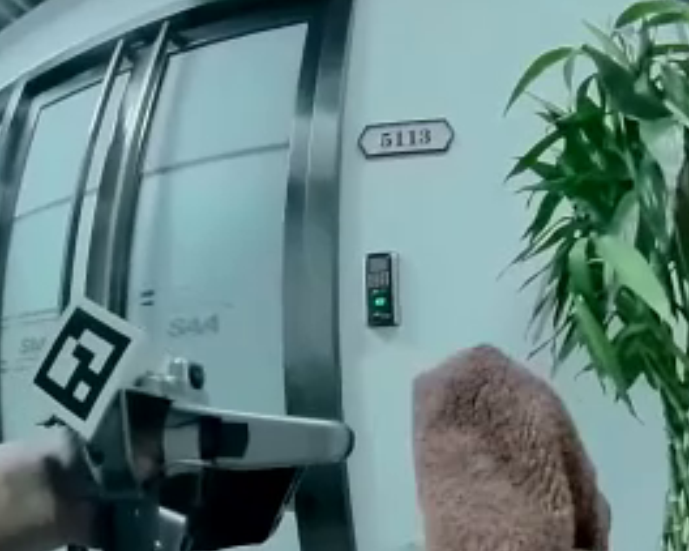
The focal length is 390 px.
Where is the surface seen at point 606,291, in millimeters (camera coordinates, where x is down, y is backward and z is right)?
(10, -430, 330)

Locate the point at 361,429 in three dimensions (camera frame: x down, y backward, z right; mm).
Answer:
(389, -982, 28)

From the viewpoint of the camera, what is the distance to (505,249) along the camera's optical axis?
3.105 ft

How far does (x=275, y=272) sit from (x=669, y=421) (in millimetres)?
1061

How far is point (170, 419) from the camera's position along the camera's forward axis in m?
0.220

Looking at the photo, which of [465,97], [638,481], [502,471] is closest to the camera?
[502,471]

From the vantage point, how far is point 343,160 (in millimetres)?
1178

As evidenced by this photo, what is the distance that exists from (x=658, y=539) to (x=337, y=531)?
2.816ft

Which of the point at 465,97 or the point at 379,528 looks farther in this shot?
the point at 465,97

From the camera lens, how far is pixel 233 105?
143.7 cm

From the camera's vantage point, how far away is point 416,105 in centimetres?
114.3

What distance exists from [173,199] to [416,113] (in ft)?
2.779

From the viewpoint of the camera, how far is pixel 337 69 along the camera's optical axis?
4.150ft

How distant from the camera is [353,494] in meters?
0.953

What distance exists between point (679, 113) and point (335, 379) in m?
0.932

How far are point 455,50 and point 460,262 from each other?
68.9 cm

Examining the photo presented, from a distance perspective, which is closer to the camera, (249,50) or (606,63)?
(606,63)

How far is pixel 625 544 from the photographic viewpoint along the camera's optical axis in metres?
0.650

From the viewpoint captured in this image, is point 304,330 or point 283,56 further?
point 283,56

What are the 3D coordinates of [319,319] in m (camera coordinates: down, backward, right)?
(0.116, -1.086, -0.067)

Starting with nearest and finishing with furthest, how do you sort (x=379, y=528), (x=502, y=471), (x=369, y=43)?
(x=502, y=471) < (x=379, y=528) < (x=369, y=43)

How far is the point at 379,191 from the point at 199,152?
70.3 centimetres

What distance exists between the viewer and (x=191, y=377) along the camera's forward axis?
27.9 centimetres
